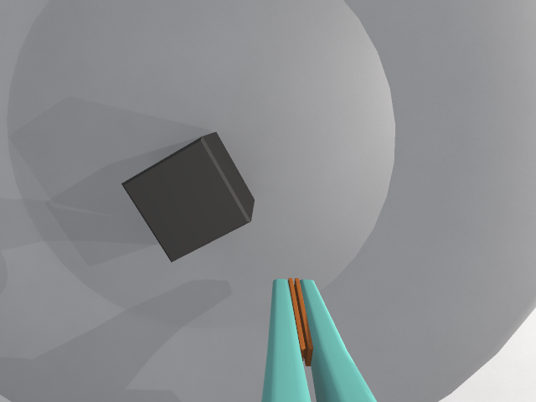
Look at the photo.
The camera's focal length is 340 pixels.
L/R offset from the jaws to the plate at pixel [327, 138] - 14 mm to the right
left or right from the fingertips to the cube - Left
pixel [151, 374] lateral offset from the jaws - 58 mm to the left
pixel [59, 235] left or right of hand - Left
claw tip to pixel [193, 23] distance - 99 mm
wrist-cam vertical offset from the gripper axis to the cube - 33 mm up
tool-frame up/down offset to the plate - 43 mm up
